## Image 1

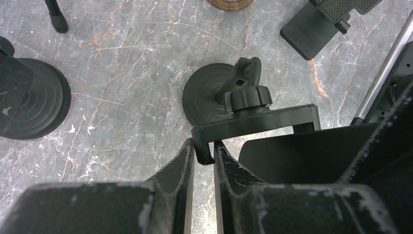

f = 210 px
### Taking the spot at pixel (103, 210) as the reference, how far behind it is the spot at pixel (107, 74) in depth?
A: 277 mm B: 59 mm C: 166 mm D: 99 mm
A

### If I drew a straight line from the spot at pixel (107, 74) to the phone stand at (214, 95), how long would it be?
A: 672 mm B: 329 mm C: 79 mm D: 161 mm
D

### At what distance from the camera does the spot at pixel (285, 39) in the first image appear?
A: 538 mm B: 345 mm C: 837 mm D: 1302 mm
B

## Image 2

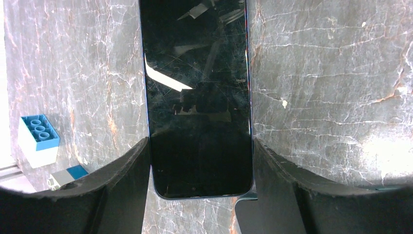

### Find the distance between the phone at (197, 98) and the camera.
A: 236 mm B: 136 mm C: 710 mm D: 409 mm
B

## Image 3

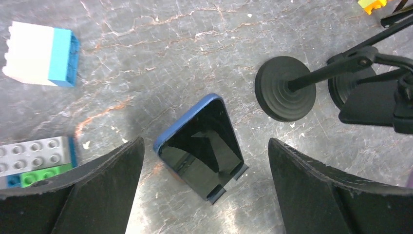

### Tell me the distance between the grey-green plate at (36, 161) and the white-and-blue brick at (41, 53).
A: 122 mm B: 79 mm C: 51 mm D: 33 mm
A

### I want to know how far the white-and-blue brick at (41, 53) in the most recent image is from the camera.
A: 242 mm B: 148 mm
A

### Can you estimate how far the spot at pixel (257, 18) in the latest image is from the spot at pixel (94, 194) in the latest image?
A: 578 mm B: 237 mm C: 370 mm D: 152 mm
C

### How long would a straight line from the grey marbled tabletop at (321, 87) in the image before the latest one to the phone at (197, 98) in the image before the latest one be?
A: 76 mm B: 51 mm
A

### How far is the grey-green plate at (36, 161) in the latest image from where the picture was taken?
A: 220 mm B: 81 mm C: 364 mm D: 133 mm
A

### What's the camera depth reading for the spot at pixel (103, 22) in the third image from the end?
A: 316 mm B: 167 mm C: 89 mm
A

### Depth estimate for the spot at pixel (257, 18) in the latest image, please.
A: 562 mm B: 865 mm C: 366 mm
C

